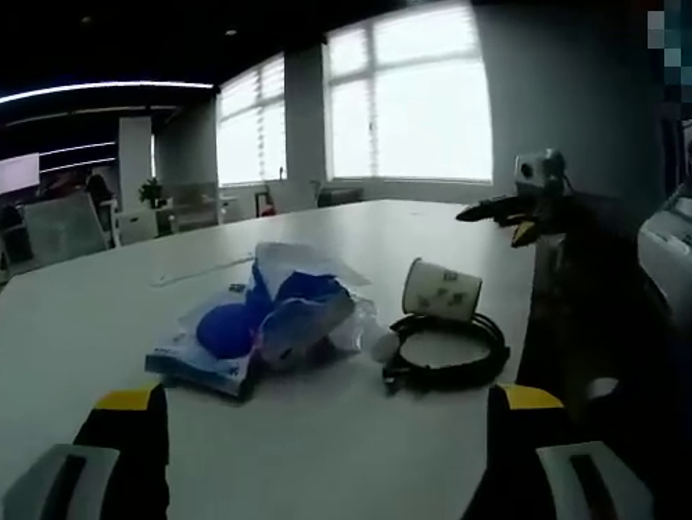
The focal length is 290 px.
Checking: how far is the spot at (340, 451) from my camera right now?
A: 17.5 centimeters
B: 31.4 centimeters
C: 9.8 centimeters
A
How much distance separates the camera from the spot at (551, 232)?
A: 38.5 centimeters
B: 19.0 centimeters
A
As seen in the photo, which lies farther from the camera: the spot at (200, 286) or the spot at (333, 333)?
A: the spot at (333, 333)
B: the spot at (200, 286)
B
How far away from the viewer does the spot at (465, 25) sit?
A: 271.3 centimeters
B: 400.0 centimeters
C: 589.7 centimeters
D: 184.0 centimeters
D
Is the spot at (376, 79) in excess of 500 centimeters from the lens?
A: No
B: Yes
A
I want to know how far the spot at (352, 114) is from the camera.
A: 175.0 centimeters
B: 65.5 centimeters
C: 286.1 centimeters
D: 107.0 centimeters
C
I'd like to know the distance between the spot at (200, 286) and the spot at (333, 333).
A: 32.6 centimeters
B: 71.5 centimeters
A
